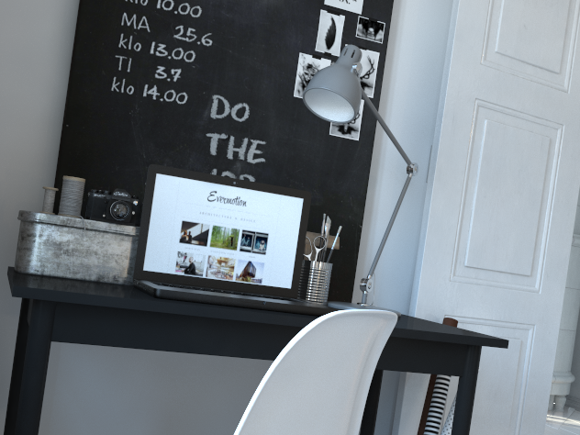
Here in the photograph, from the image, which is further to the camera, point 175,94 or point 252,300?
point 175,94

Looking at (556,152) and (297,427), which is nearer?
(297,427)

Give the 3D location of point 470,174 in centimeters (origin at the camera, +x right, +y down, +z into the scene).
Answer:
(60, -14, 267)

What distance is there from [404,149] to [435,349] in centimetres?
96

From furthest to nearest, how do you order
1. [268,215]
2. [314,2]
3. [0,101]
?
[314,2] > [0,101] > [268,215]

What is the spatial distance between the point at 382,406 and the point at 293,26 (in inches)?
50.4

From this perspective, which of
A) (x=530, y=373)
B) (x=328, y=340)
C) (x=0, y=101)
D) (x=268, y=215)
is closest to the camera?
(x=328, y=340)

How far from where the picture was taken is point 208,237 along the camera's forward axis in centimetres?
214

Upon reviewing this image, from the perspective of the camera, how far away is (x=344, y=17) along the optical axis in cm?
262

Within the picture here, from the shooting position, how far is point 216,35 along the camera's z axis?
248 cm

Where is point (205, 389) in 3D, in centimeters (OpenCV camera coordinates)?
(-26, 54, 253)

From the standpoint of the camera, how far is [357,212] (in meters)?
2.64

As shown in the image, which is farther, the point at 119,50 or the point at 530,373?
the point at 530,373

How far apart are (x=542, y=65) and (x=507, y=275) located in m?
0.74

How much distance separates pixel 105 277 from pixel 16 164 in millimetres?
511

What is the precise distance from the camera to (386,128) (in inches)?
94.5

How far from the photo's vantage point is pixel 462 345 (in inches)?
79.0

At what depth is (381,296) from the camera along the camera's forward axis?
8.95ft

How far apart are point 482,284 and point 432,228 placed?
29 cm

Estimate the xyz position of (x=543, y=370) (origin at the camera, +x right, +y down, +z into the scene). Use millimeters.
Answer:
(914, 549, 2856)

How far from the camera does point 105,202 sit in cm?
206

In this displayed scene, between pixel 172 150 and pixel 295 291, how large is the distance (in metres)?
0.58

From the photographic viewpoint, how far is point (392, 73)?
2740 mm
